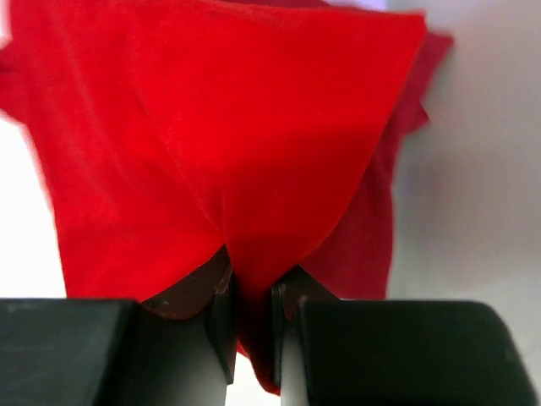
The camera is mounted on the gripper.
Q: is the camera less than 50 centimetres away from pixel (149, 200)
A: Yes
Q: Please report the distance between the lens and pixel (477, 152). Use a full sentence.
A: The depth of pixel (477, 152) is 22.8 centimetres.
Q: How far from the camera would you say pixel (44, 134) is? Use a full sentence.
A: From where the picture was taken, pixel (44, 134) is about 23.7 centimetres away.
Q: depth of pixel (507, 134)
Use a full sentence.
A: The estimated depth of pixel (507, 134) from the camera is 22.1 centimetres.
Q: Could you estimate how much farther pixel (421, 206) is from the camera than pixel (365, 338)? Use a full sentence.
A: From the viewpoint, pixel (421, 206) is farther than pixel (365, 338) by approximately 21.8 centimetres.
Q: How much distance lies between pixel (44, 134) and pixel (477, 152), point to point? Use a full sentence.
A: A string stretched from pixel (44, 134) to pixel (477, 152) would measure 30.8 centimetres.
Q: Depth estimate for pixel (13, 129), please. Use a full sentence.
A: The depth of pixel (13, 129) is 27.8 centimetres.
